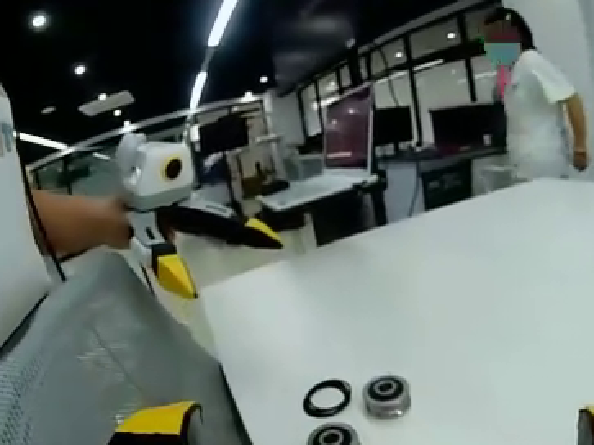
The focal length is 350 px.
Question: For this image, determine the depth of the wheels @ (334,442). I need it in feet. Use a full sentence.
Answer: Measured from the camera, the wheels @ (334,442) is 0.7 feet away.

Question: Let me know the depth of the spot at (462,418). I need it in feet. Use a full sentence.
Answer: The range from the camera to the spot at (462,418) is 0.7 feet.

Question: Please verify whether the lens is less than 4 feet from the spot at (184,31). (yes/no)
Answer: No.

